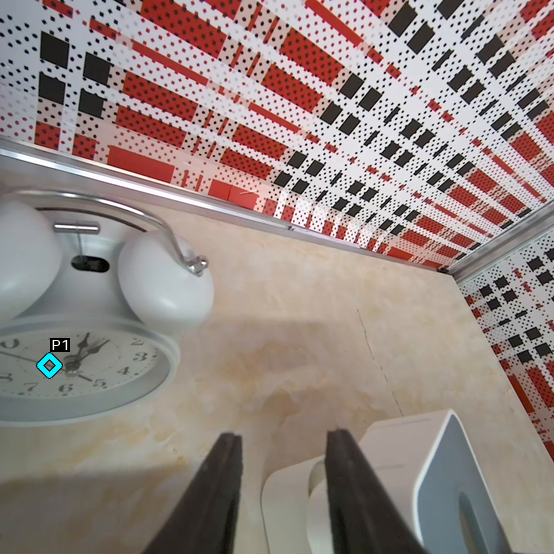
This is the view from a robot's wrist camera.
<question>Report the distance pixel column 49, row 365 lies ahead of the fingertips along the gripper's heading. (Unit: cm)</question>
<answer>5.0 centimetres</answer>
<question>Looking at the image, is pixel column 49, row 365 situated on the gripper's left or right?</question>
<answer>left</answer>
